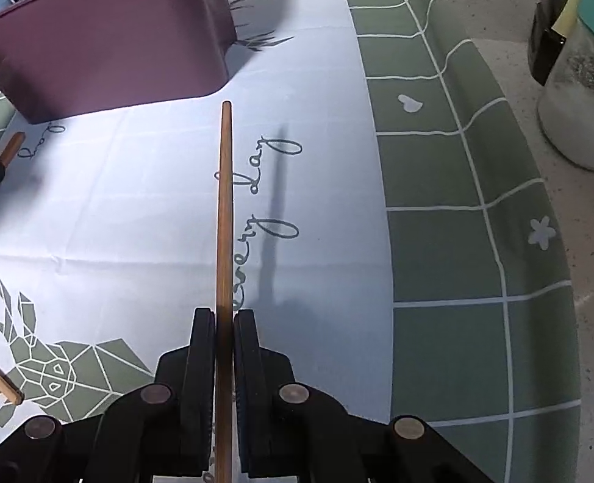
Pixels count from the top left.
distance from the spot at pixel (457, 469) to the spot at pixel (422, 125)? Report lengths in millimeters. ~175mm.
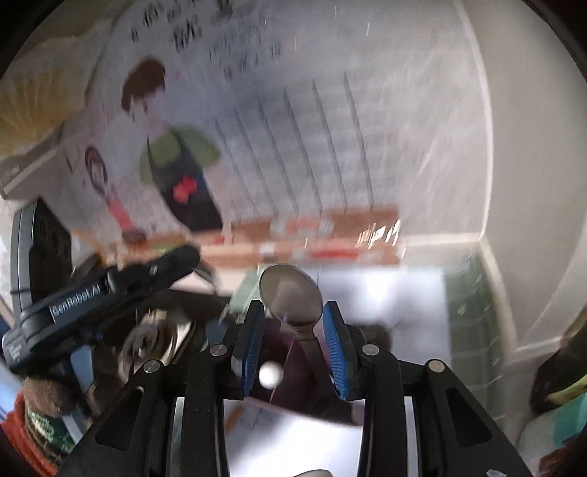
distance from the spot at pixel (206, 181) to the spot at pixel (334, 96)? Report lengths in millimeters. ~273mm.
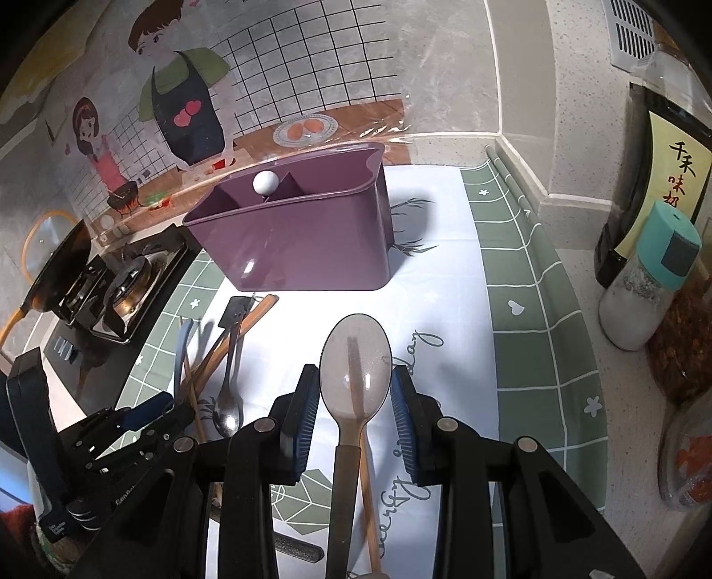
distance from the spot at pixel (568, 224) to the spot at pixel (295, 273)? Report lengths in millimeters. ~280mm.
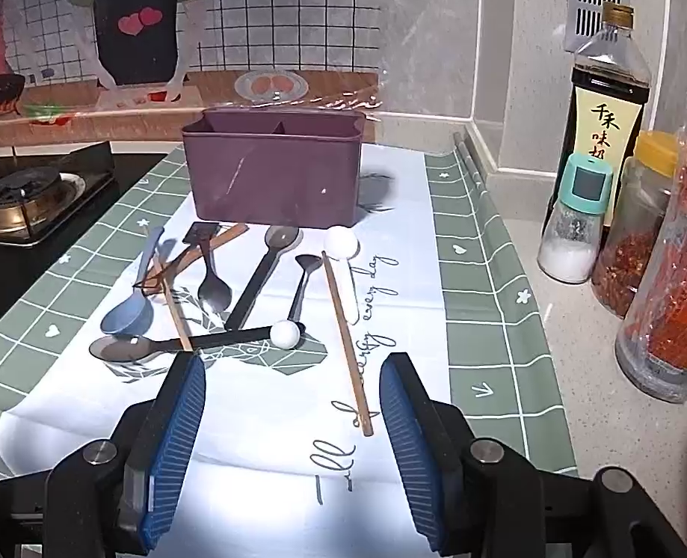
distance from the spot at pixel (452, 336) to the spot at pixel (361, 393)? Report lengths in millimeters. ~96mm.
